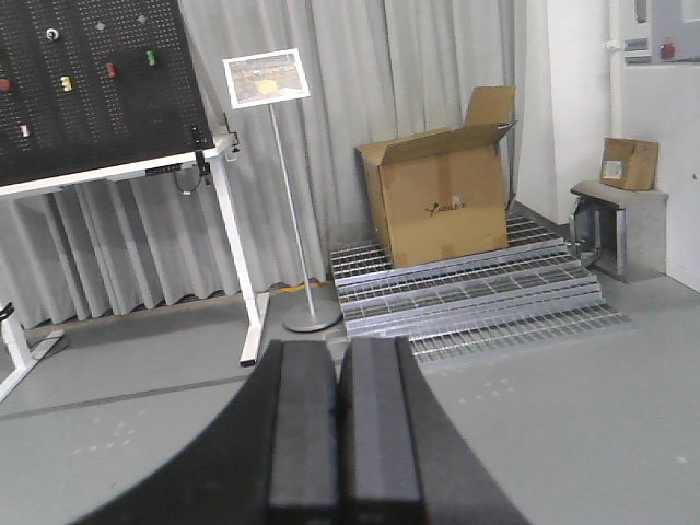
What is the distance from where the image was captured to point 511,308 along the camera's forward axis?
80.13 inches

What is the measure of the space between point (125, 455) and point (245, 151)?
1.436m

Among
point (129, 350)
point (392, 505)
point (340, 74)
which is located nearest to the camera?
point (392, 505)

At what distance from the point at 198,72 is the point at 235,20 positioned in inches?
15.37

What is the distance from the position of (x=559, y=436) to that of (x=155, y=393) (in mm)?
1380

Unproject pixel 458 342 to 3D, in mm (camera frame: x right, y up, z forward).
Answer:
(438, -381, 1970)

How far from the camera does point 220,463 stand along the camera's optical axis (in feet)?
0.260

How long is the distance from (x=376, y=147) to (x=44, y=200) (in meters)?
1.595

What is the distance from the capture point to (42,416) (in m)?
1.999

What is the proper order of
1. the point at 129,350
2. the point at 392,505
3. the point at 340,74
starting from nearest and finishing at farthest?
the point at 392,505 < the point at 129,350 < the point at 340,74

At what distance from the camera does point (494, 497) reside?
2.93 inches

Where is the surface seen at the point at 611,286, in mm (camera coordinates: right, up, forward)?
(1127, -197, 2243)

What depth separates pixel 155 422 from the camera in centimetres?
182.3

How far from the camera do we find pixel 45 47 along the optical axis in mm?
1802

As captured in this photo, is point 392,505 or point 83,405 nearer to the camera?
point 392,505

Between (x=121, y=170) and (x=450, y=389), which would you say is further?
(x=121, y=170)

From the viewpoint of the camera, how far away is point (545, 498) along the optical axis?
127.3 centimetres

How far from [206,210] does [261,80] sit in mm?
818

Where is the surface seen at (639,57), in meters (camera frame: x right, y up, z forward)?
(1.201, 0.723, 2.174)

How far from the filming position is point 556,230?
106.11 inches

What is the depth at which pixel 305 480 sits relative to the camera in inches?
3.03

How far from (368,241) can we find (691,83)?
1471 mm

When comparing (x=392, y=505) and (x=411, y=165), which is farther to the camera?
(x=411, y=165)
